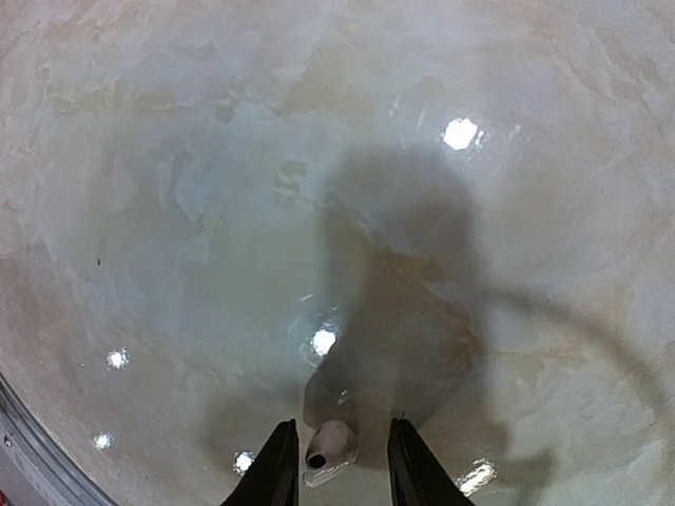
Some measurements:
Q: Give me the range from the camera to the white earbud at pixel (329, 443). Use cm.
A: around 9.0cm
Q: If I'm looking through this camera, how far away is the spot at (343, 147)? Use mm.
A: around 85mm
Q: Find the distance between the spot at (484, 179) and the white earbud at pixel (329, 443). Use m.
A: around 0.079m
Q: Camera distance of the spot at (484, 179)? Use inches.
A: around 3.1in
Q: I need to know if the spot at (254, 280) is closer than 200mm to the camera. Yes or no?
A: yes
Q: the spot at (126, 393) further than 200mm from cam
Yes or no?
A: no
